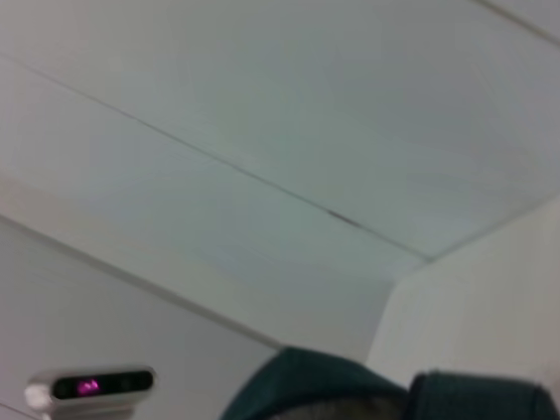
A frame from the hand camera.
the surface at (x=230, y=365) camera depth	137.0 centimetres.
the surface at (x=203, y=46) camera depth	52.2 centimetres.
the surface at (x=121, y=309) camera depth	137.0 centimetres.
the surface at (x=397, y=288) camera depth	82.3 centimetres.
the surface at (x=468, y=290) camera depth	62.3 centimetres.
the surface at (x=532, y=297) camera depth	50.6 centimetres.
